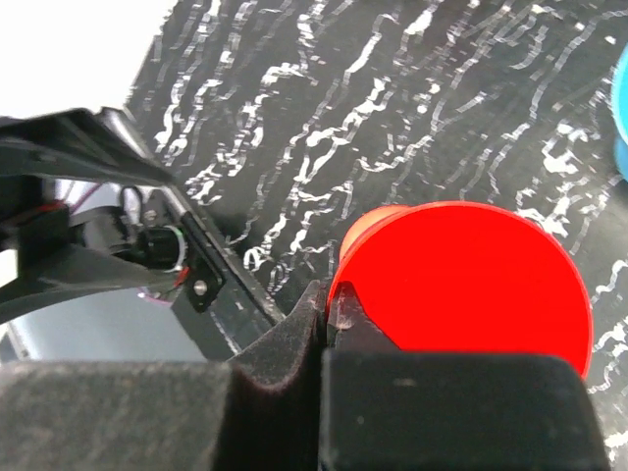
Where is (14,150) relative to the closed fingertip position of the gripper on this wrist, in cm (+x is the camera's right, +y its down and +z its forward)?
(-17.4, -6.7, 10.5)

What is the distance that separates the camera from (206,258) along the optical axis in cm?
59.0

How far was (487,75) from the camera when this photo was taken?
1.222 ft

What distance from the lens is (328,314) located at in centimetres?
11.3

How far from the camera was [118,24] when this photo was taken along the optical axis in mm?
659

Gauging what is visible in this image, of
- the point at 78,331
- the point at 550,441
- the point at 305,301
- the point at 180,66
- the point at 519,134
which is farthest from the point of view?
the point at 78,331

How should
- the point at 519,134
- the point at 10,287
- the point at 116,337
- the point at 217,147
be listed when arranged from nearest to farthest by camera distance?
the point at 10,287, the point at 519,134, the point at 217,147, the point at 116,337

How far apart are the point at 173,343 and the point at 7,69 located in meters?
0.443

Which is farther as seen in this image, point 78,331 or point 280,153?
point 78,331

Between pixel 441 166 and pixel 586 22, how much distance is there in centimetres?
16.4

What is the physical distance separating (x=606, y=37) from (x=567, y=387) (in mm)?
395

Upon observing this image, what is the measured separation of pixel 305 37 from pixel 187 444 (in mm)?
524

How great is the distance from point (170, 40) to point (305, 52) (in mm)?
260

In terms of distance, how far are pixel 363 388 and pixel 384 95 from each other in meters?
0.437

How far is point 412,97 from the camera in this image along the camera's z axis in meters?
0.416

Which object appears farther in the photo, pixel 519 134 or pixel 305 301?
pixel 519 134

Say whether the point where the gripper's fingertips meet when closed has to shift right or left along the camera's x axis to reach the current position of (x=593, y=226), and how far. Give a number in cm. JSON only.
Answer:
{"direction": "right", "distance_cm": 21.9}

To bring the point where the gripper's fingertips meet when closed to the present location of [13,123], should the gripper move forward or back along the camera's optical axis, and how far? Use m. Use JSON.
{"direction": "forward", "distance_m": 0.117}

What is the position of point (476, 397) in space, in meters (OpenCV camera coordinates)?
(0.012, 0.012, 0.031)

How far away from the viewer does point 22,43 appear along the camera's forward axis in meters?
0.609

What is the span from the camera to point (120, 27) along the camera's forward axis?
66.4cm

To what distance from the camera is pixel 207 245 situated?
58.9cm

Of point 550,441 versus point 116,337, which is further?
point 116,337

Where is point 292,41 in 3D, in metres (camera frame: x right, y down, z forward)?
(-0.024, -0.228, 0.506)

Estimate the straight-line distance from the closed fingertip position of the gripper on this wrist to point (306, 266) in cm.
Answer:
34.6

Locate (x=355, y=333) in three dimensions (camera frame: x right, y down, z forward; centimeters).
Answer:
(0.9, 2.2, 9.4)

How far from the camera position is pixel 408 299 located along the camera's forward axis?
0.175 meters
